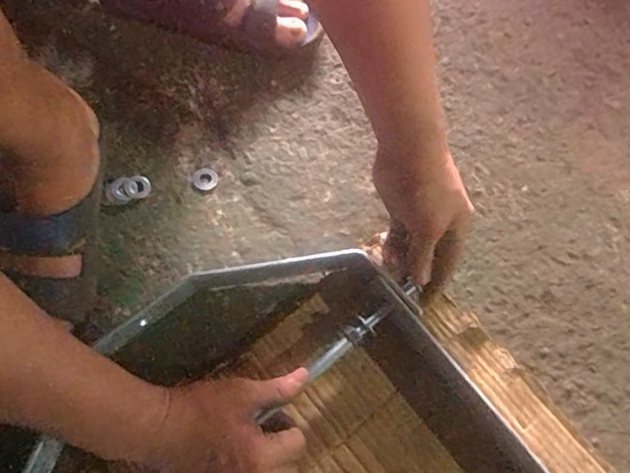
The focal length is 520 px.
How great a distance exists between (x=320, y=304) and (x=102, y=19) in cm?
40.9

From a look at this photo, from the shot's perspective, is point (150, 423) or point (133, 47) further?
point (133, 47)

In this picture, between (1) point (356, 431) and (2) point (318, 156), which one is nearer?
(1) point (356, 431)

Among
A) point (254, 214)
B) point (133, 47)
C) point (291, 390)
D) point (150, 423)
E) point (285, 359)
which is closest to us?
point (150, 423)

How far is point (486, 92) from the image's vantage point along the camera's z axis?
0.601 m

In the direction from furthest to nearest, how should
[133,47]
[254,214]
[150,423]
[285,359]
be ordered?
[133,47], [254,214], [285,359], [150,423]

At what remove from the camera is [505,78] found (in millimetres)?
609

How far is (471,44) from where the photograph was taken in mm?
619

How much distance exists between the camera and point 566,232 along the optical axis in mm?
555

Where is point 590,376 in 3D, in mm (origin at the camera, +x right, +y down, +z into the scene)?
(270, 138, 511)

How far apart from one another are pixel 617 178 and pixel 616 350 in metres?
0.191

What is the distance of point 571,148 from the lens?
1.927 feet

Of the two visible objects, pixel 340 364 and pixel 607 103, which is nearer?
pixel 340 364

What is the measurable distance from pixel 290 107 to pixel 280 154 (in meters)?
0.061

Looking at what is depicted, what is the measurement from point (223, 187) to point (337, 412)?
0.825ft

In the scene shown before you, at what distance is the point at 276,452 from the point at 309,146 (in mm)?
315

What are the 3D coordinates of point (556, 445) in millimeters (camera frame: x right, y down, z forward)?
(223, 193, 481)

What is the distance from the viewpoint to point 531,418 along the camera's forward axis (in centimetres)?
48.7

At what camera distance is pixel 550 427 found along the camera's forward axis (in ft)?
1.596

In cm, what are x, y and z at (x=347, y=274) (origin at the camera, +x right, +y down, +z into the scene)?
(3.1, 3.7, 51.1)

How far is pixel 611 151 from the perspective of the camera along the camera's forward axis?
590mm

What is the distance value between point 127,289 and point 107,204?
0.296ft

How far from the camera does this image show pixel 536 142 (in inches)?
23.06
